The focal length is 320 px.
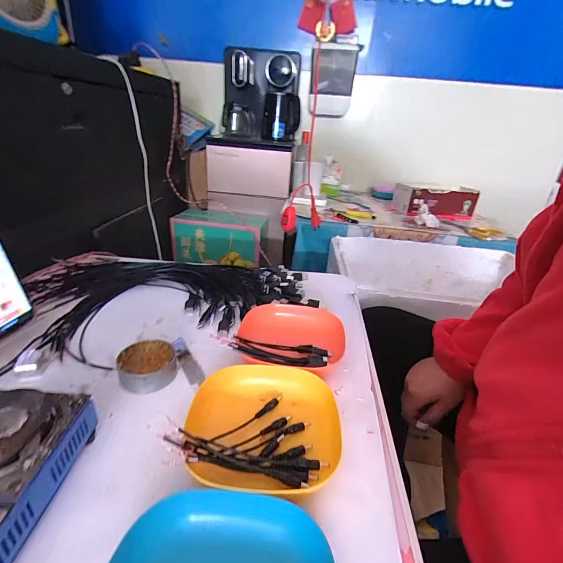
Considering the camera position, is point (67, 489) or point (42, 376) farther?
point (42, 376)

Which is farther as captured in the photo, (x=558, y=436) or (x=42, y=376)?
(x=42, y=376)

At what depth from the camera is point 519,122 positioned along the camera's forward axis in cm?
136.4

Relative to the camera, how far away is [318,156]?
146.4 centimetres

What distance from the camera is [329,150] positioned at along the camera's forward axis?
1439 mm

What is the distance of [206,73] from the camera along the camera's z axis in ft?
3.898

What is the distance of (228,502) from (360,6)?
146.7 cm

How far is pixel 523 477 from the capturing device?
21.2 centimetres

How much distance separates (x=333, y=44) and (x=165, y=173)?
30.03 inches

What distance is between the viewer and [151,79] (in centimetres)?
86.4

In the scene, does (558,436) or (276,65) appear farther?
(276,65)

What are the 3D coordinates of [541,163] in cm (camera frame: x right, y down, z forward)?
(118.5, -54.0, 147.9)

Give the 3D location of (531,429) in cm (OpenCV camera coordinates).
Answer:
(16.7, 9.9, 21.6)

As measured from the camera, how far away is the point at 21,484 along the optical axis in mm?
227

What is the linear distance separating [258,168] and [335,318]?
0.910m

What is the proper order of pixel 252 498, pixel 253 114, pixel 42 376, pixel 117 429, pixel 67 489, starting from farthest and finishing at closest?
1. pixel 253 114
2. pixel 42 376
3. pixel 117 429
4. pixel 67 489
5. pixel 252 498

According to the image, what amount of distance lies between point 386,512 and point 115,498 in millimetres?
218

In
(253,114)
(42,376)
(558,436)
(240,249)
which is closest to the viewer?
(558,436)

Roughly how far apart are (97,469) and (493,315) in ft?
1.570

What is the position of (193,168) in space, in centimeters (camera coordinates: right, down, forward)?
(-33.3, -42.8, 122.9)

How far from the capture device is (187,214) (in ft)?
3.786

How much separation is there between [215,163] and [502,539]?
122.6 cm

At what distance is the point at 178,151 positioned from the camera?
1.096 meters
